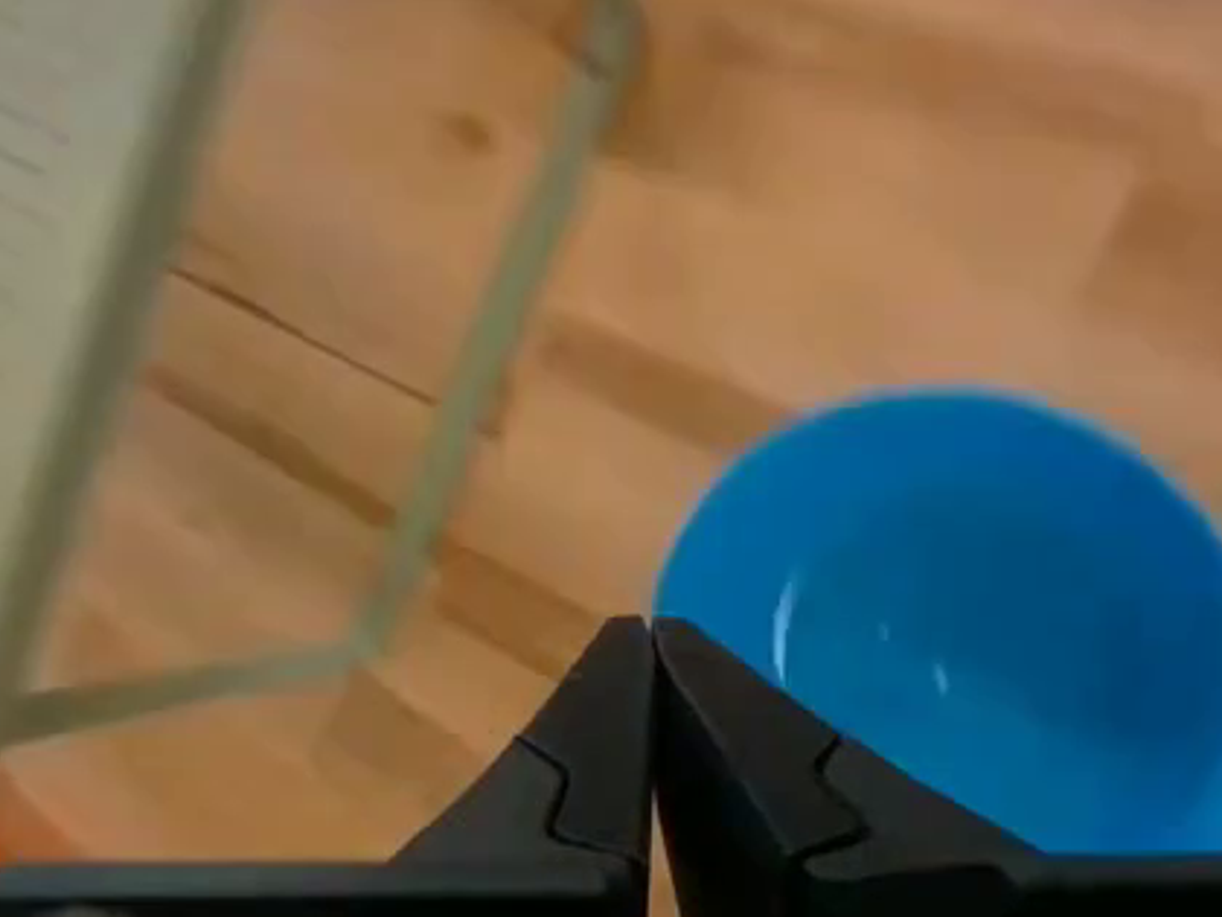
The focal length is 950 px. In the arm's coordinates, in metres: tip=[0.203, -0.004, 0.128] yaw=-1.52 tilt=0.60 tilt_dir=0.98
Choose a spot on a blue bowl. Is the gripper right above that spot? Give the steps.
Blue bowl: pixel (947, 560)
Going straight down, the gripper lands at: (890, 582)
Error right in the picture ~ 0.012 m
Error up in the picture ~ 0.006 m
Picture right, in the arm's axes = (cos(yaw), sin(yaw)) = (cos(-1.52), sin(-1.52)) = (0.051, -0.999)
Picture up, in the arm's axes = (-sin(yaw), cos(yaw)) = (0.999, 0.051)
Move = error right * picture right + error up * picture up = 0.012 * (0.051, -0.999) + 0.006 * (0.999, 0.051) = (0.007, -0.012) m
Goal = tip + move = (0.203, -0.004) + (0.007, -0.012) = (0.210, -0.016) m
Length of the move = sqrt(0.007**2 + (-0.012)**2) = 0.014 m
Lined up (within 0.02 m)? 0.014 < 0.02, so yes
